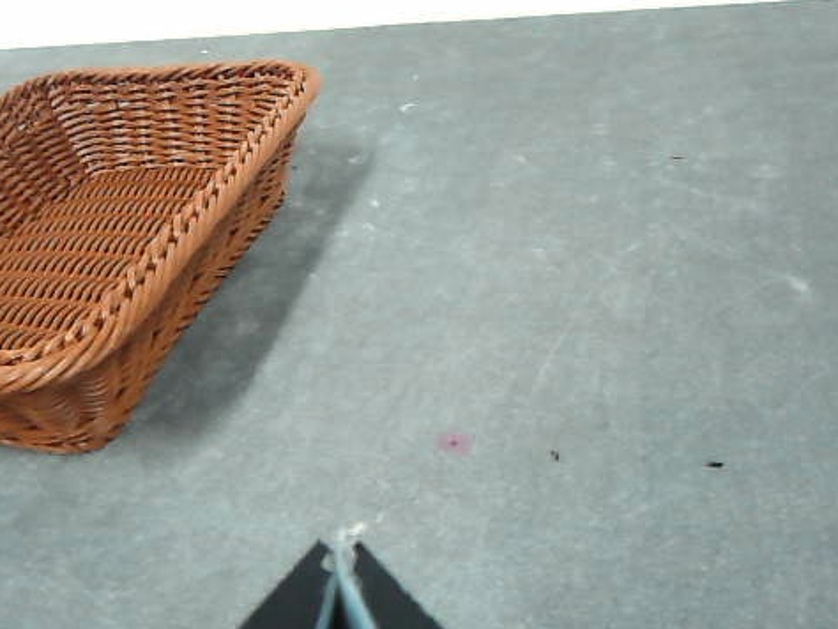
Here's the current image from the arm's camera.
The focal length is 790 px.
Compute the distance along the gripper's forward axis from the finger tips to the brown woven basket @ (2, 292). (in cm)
about 27.9 centimeters
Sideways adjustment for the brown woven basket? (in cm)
left by 17.2 centimeters
